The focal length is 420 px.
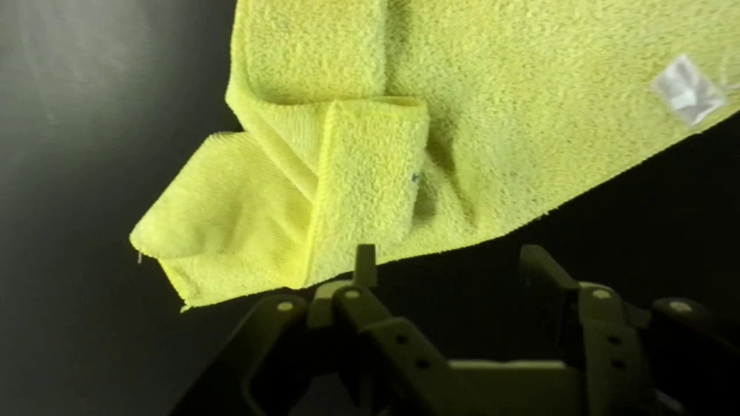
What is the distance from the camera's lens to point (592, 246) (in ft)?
0.84

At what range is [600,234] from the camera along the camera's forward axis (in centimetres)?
25.1

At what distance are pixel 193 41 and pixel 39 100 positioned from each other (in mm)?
97

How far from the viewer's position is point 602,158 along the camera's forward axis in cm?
22.2

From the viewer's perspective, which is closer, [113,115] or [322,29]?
[322,29]

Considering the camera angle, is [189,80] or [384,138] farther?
[189,80]

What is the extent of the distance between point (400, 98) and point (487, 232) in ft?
0.31

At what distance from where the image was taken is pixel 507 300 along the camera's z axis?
276 millimetres

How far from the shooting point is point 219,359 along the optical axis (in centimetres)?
9.4

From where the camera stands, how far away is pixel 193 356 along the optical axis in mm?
326

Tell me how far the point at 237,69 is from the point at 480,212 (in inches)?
5.58

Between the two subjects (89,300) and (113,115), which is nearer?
(113,115)

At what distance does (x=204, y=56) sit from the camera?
0.709ft

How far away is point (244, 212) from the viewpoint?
23.7 cm

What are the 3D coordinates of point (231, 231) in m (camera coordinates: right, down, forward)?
(-0.080, 0.012, 0.242)

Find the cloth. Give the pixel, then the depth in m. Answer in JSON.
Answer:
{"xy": [520, 127], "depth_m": 0.214}

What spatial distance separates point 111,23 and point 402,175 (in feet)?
0.54

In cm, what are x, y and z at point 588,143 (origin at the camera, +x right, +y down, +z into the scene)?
(11.1, -3.4, 21.8)
